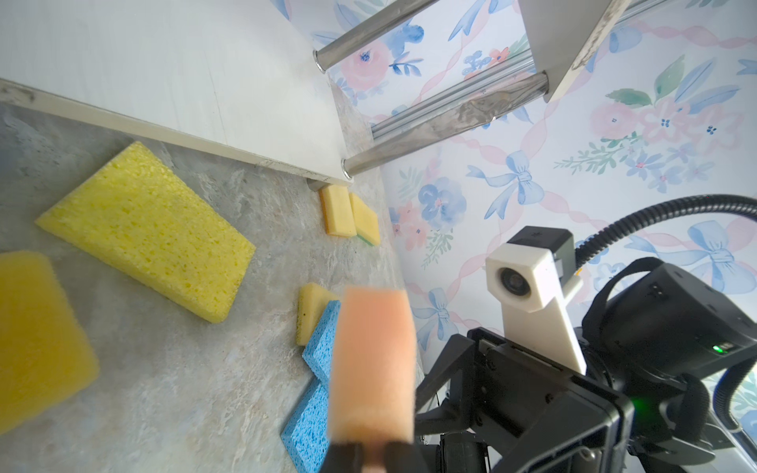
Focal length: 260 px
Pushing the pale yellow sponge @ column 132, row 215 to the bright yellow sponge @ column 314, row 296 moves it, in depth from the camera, farther
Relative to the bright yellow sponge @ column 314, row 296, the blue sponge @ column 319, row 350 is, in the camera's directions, 1.4 cm to the right, 4.8 cm down and 3.7 cm back.
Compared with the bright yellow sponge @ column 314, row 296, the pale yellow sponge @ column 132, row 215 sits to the left in the photo.
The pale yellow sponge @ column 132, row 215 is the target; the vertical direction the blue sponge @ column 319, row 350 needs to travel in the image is up.
